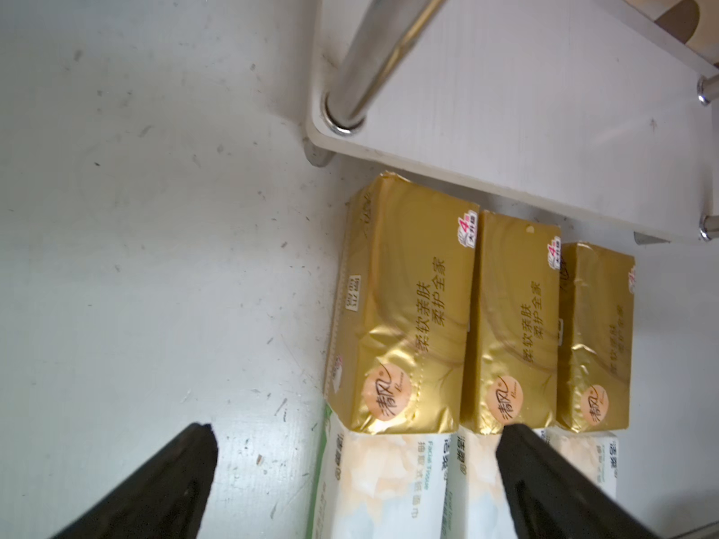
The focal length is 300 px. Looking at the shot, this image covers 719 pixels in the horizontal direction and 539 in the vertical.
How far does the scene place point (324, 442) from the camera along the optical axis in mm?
232

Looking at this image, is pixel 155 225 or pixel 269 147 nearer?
pixel 155 225

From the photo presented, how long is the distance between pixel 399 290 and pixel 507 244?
100 millimetres

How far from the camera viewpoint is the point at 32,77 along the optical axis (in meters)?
0.18

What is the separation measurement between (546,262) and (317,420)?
21.7cm

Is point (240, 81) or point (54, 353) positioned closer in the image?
point (54, 353)

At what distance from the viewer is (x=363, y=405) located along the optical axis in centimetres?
18.1

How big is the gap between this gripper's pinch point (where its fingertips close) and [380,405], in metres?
0.09

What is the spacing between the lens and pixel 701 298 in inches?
18.79

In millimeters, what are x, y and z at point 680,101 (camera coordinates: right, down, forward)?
(369, -181, 347)

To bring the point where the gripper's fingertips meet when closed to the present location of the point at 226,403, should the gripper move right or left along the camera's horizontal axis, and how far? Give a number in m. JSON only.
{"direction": "left", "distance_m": 0.095}

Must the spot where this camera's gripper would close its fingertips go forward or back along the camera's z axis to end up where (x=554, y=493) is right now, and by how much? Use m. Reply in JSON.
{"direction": "back", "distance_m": 0.024}

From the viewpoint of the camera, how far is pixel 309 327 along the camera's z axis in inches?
9.48

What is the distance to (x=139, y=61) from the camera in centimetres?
20.5

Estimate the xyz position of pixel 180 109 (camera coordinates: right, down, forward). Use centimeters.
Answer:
(-12.8, -10.7, 21.4)

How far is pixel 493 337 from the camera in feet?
0.73

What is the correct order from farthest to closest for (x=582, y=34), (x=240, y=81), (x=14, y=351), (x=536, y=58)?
1. (x=582, y=34)
2. (x=536, y=58)
3. (x=240, y=81)
4. (x=14, y=351)

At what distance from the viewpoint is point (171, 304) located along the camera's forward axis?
20.6cm

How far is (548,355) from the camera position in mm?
237

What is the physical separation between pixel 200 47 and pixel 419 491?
341 millimetres

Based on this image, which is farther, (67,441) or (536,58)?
(536,58)

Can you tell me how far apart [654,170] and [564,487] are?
1.286ft

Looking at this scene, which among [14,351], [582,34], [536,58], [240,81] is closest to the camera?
[14,351]

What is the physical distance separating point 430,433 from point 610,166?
28.7 cm

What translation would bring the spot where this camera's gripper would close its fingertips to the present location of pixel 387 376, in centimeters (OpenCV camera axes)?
(1.8, 1.1, 8.9)

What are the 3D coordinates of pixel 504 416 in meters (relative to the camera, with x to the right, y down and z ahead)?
(0.106, 0.101, 0.220)

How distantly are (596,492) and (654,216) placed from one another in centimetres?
36.9
